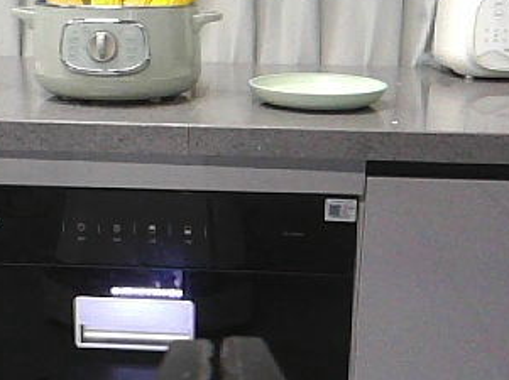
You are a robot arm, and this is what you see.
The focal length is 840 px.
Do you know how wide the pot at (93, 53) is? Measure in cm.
Looks like 12.1 cm.
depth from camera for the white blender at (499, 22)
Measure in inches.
Depth: 55.1 in.
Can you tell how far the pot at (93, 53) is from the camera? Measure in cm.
It's roughly 111.4 cm from the lens.
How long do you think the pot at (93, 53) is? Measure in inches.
Around 9.1 in, longest side.
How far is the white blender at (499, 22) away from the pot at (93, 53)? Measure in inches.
roughly 27.6 in
